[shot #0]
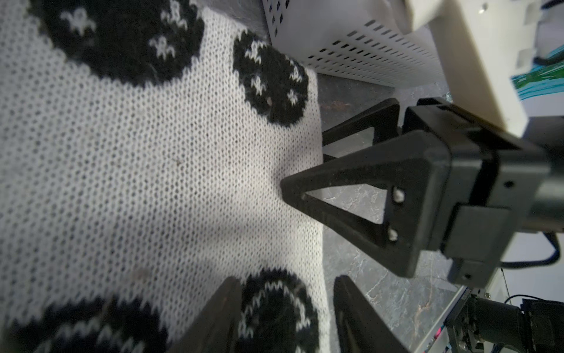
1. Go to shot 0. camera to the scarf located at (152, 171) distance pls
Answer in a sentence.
I'd say 10cm.
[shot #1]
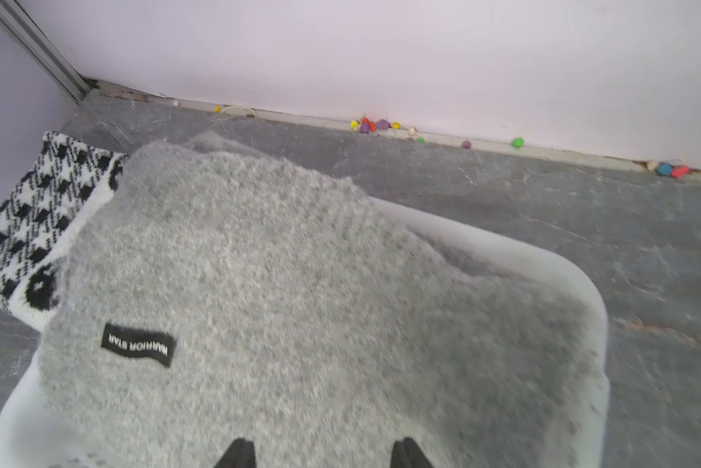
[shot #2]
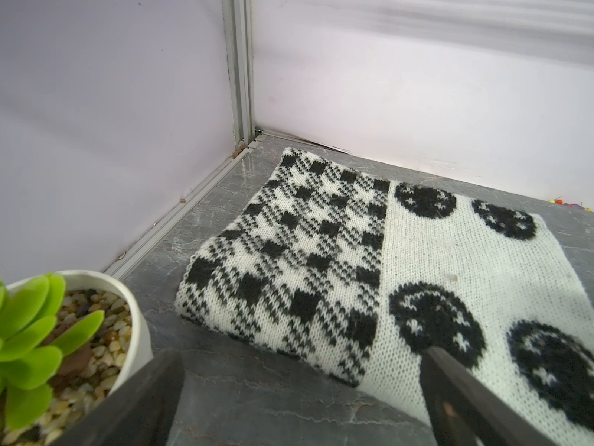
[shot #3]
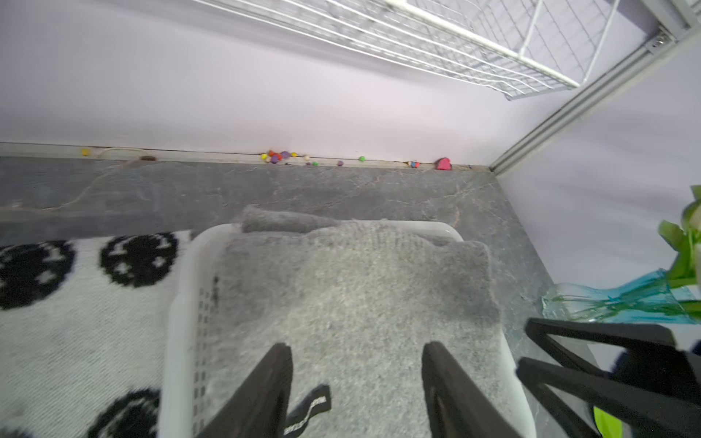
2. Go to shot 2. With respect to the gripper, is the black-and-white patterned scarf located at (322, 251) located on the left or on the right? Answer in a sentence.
That's right.
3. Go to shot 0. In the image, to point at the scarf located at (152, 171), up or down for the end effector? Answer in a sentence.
It has to go up to point at the scarf located at (152, 171).
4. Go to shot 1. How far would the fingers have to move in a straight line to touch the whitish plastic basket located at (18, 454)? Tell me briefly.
About 24cm from the whitish plastic basket located at (18, 454).
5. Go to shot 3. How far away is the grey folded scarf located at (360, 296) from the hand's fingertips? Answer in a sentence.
The gap is 14cm.
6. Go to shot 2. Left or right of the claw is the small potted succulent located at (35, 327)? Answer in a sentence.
That's left.
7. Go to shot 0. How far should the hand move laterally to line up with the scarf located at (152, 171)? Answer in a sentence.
It's 7cm left.
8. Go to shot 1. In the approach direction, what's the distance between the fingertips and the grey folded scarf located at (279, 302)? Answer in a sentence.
That'd be 11cm.
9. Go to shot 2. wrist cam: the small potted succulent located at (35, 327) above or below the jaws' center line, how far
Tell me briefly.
1cm up.
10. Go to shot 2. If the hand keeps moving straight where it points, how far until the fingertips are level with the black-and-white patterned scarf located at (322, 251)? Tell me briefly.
Close to 11cm.
